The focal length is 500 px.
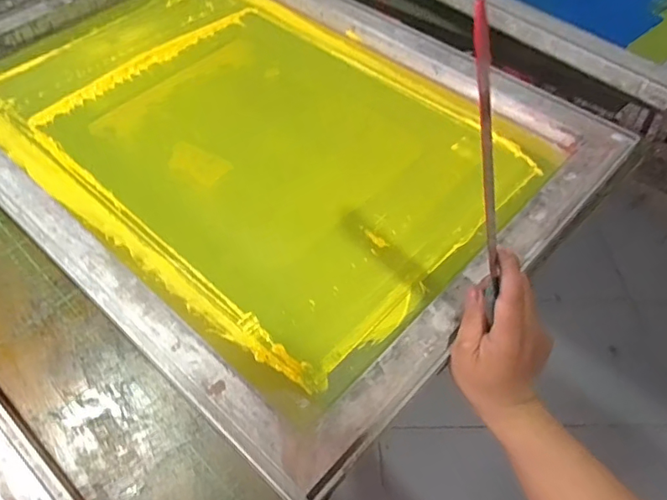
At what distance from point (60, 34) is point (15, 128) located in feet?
0.663

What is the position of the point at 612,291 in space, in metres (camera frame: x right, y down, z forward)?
(0.869, 0.139, 1.642)

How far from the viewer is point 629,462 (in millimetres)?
1359

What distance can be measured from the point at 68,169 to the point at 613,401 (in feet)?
4.752

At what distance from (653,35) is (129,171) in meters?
0.851

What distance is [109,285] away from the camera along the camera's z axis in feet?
1.415

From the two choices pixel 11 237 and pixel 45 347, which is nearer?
pixel 45 347

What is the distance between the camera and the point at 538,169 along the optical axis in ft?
1.907

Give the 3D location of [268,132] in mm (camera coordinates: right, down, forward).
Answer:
(-81, -139, 617)

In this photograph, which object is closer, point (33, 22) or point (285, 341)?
point (285, 341)

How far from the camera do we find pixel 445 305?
17.13 inches

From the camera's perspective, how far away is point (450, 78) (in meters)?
0.653

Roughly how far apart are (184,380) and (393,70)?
1.607 feet

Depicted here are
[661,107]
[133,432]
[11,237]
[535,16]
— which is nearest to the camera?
[133,432]

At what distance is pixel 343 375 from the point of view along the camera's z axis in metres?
0.417

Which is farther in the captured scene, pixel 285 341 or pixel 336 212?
pixel 336 212

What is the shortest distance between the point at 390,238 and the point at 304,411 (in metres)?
0.198

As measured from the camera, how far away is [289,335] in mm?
436

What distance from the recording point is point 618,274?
163.8 cm

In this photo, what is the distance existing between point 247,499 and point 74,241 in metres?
0.282

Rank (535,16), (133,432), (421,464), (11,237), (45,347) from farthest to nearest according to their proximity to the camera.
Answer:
1. (421,464)
2. (535,16)
3. (11,237)
4. (45,347)
5. (133,432)

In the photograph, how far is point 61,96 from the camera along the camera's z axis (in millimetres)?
621

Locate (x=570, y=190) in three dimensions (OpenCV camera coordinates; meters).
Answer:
(0.235, -0.056, 0.531)
